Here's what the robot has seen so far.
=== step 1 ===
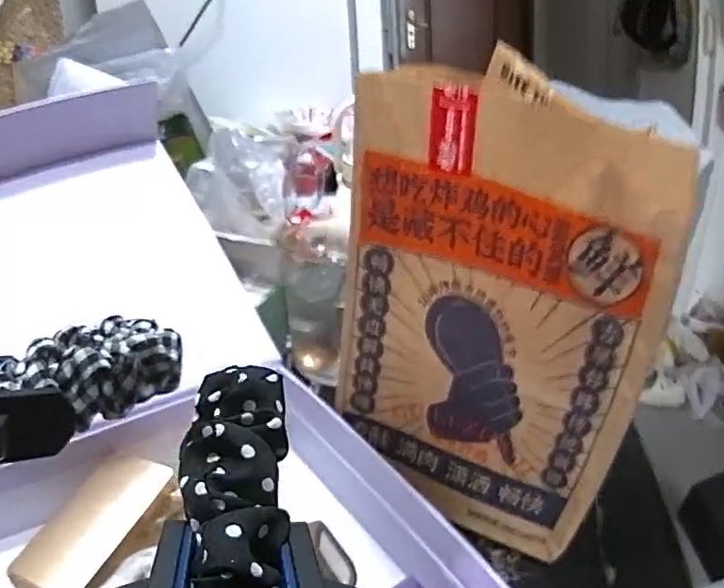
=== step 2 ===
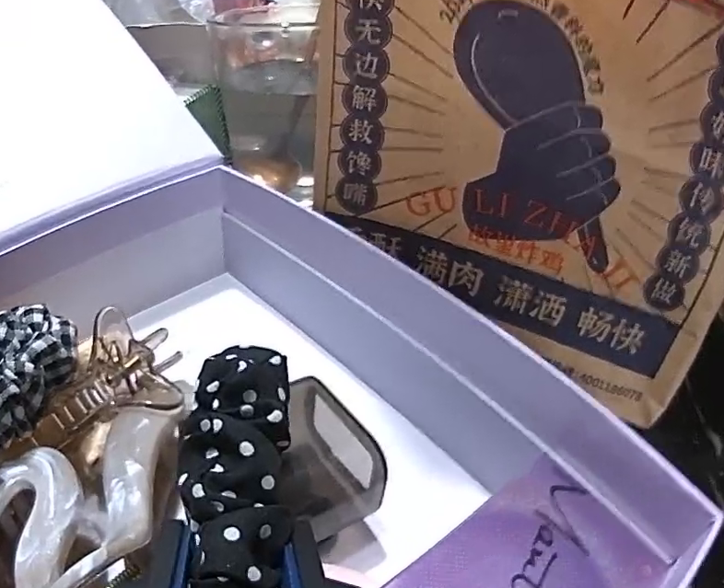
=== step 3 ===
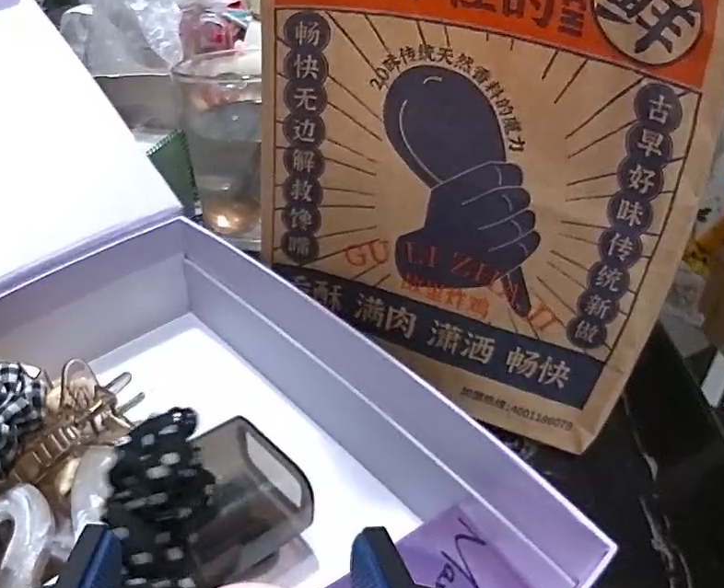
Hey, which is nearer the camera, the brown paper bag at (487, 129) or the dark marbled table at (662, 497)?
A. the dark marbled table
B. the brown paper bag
B. the brown paper bag
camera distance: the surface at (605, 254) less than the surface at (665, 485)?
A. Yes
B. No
A. Yes
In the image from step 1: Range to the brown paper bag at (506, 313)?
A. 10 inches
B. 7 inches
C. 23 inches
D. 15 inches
A. 10 inches
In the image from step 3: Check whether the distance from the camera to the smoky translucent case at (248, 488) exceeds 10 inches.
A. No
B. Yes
A. No
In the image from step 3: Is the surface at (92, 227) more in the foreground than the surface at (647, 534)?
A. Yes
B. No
B. No
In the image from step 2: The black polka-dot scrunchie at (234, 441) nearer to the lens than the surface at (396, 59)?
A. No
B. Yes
B. Yes
